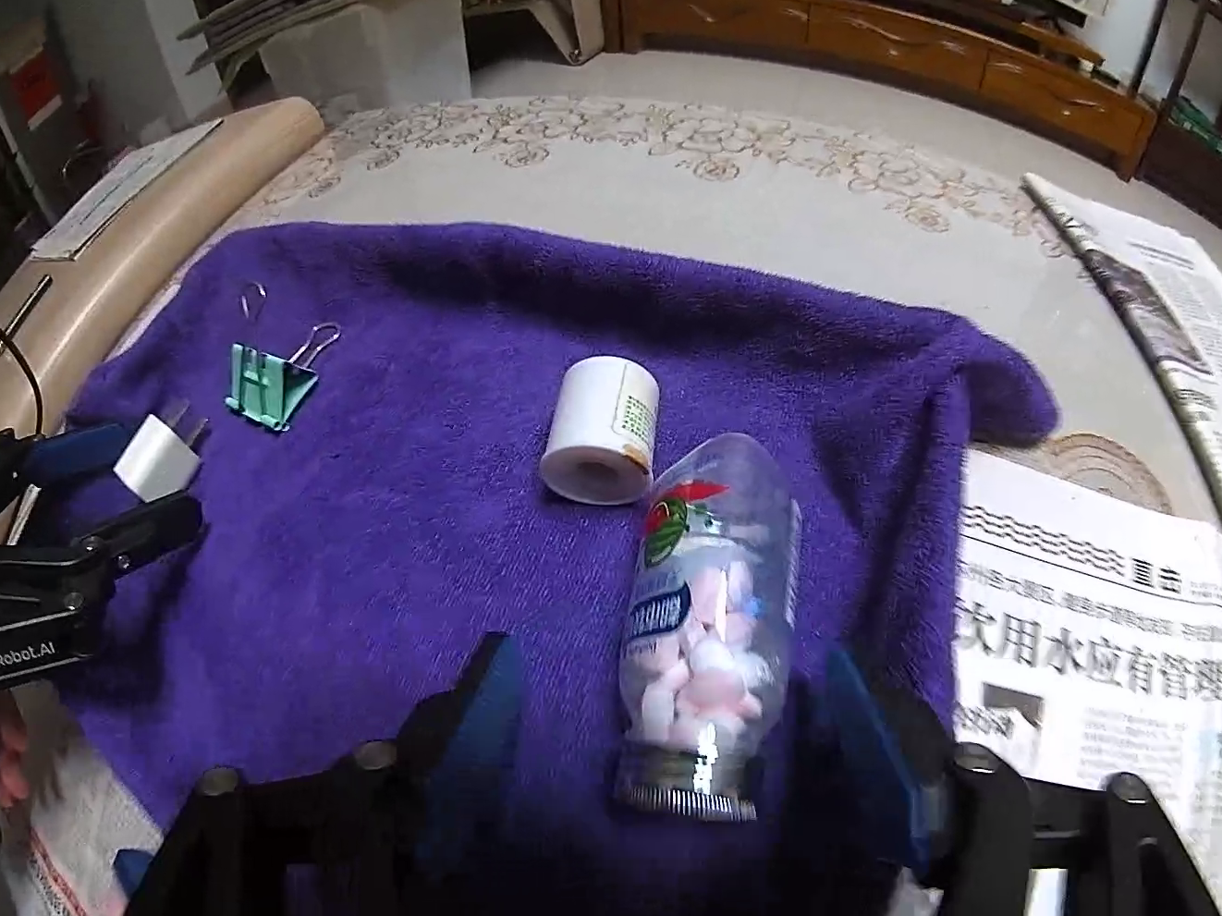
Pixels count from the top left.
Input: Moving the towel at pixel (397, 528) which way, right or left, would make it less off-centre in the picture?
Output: right
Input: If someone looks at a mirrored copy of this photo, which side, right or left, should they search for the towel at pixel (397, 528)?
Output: right
